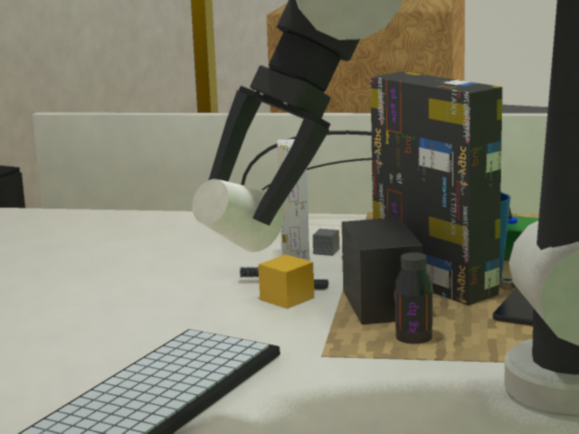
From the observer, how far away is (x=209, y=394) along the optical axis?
1216 mm

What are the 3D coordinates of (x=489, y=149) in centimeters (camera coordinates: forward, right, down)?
(143.6, 25.3, -8.5)

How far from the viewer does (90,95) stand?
464.5 cm

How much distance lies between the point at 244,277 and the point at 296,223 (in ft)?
0.341

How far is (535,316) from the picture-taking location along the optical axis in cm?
119.7

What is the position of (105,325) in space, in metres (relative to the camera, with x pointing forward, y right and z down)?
(1.455, -0.235, 0.139)

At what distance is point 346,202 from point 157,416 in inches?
39.70

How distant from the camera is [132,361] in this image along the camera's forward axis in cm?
134.3

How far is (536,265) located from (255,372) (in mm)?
347

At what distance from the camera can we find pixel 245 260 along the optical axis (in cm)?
168.5

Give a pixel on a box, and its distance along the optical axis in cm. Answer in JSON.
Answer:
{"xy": [441, 174], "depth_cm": 146.2}

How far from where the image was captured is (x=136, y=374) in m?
1.264

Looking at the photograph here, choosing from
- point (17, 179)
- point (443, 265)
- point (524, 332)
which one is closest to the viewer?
point (524, 332)

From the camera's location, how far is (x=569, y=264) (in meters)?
1.124

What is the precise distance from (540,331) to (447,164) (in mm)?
326

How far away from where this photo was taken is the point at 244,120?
1162mm

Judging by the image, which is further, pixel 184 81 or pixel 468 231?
pixel 184 81

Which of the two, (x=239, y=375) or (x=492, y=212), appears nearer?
(x=239, y=375)
